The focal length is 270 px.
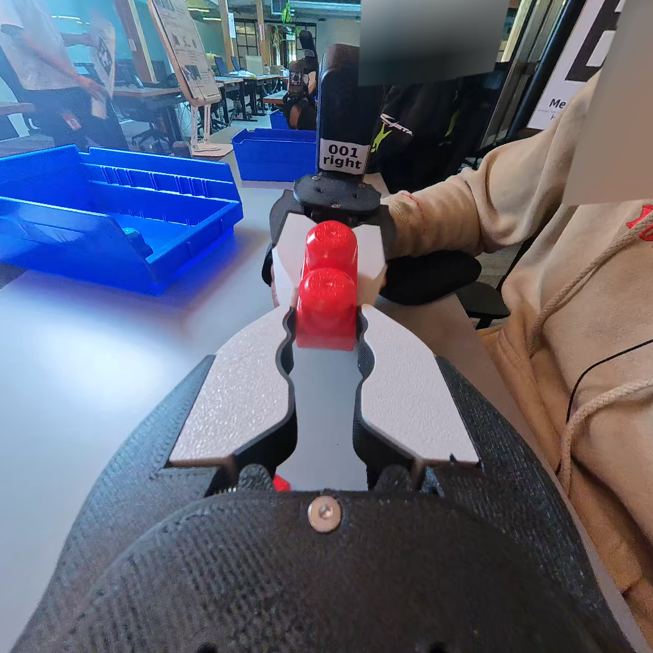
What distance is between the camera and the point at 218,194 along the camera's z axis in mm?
429

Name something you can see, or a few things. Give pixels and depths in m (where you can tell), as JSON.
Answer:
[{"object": "red two-stud block", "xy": [327, 300], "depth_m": 0.122}, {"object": "nearly empty blue bin", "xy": [190, 226]}]

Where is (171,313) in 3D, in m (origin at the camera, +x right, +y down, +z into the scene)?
(-0.176, -0.014, 0.310)

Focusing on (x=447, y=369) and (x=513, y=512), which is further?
(x=447, y=369)

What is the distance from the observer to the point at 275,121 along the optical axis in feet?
3.864

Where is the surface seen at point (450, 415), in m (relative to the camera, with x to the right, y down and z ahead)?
(0.033, 0.024, 0.073)

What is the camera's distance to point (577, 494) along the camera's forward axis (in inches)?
7.79

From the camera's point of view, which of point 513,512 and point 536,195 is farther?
point 536,195

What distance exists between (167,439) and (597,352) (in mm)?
288

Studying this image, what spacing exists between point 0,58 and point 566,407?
4385 millimetres

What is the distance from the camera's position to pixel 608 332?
20.8 centimetres

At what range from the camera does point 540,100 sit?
48.2 cm

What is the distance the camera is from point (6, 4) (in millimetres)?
1918

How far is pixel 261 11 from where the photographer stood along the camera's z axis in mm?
4844

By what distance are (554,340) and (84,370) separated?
0.428 metres

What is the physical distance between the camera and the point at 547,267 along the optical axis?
275 millimetres

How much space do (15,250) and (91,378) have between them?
24.1 centimetres
